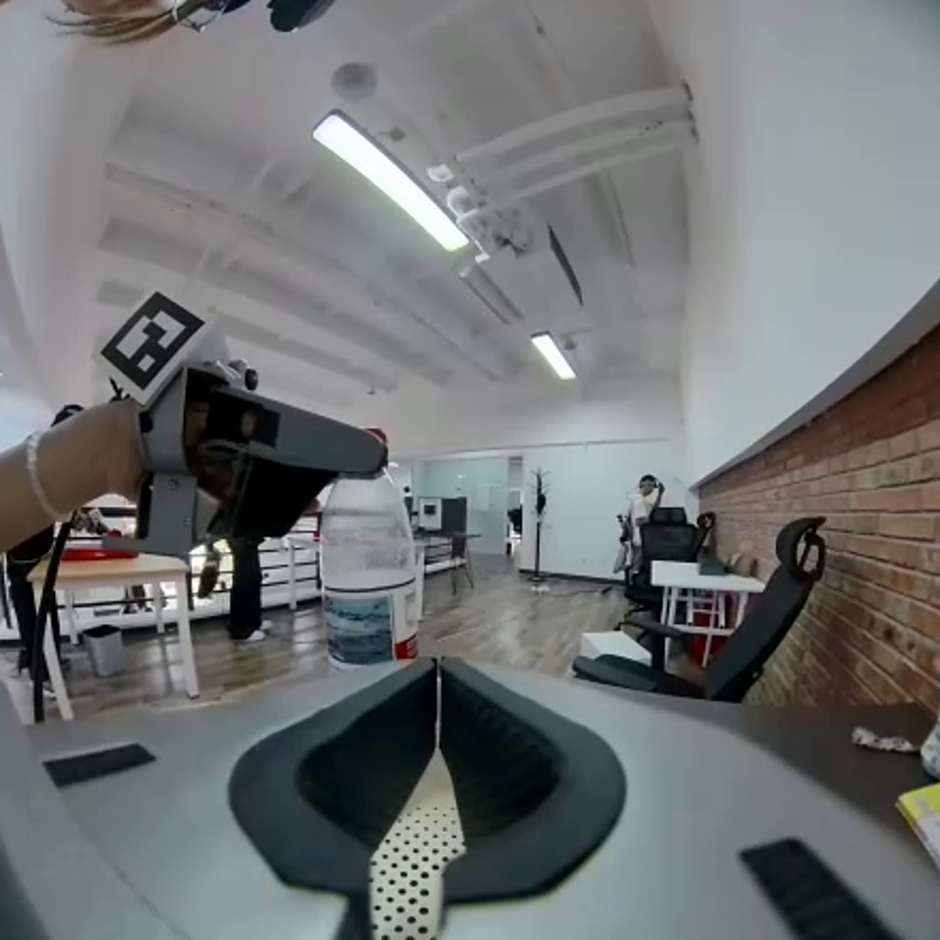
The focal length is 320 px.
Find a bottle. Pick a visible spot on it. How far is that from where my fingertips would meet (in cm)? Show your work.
Where the fingertips would meet: at (421, 655), depth ~ 10.7 cm
Bottle: at (365, 527), depth ~ 19.3 cm
Ahead = object depth - fingertip depth = 19.3 - 10.7 = 8.6 cm
Right of the fingertips ~ -3.9 cm
Down from the fingertips ~ -3.9 cm
Distance = sqrt(ahead**2 + right**2 + down**2) = sqrt(8.6**2 + (-3.9)**2 + (-3.9)**2) = 10.2 cm
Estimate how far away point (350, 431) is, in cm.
18.4
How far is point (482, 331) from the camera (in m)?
4.094
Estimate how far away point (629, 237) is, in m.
1.832
